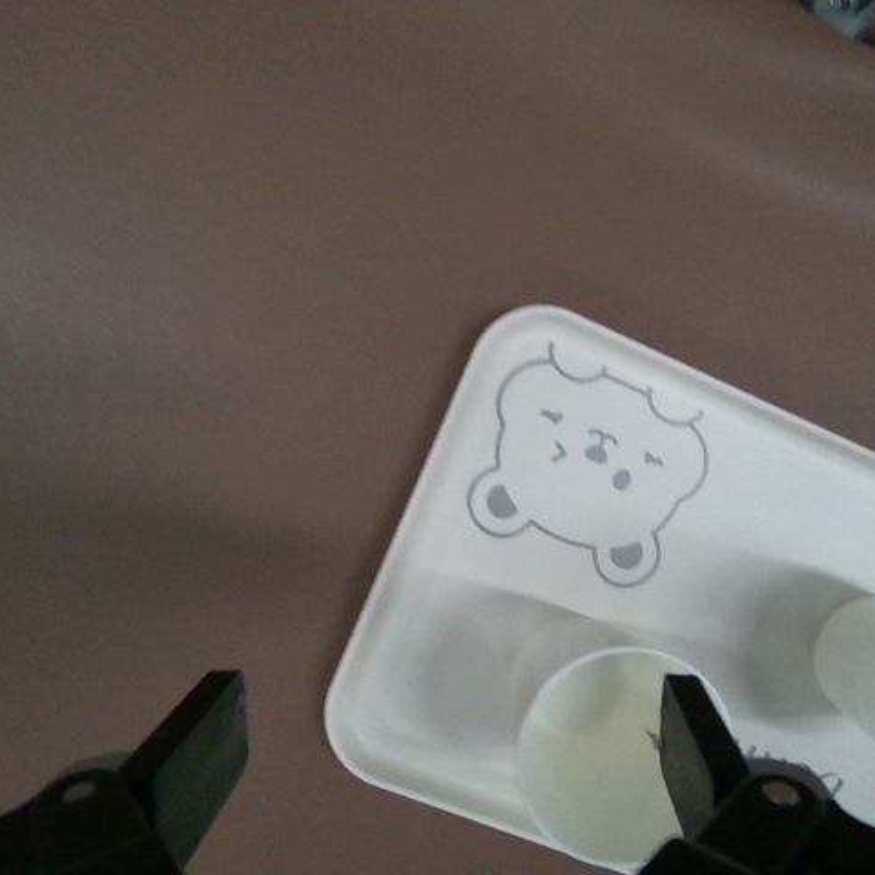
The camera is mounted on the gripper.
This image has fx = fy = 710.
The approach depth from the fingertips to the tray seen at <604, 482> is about 6 in.
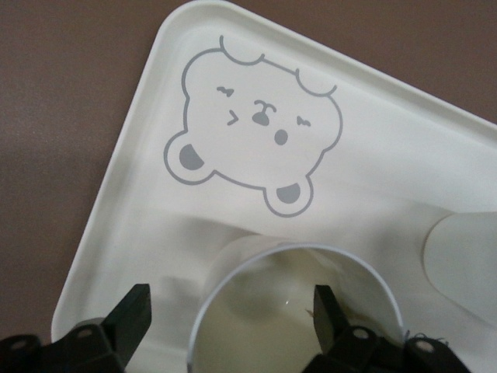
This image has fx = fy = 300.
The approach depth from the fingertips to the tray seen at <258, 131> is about 1 in.
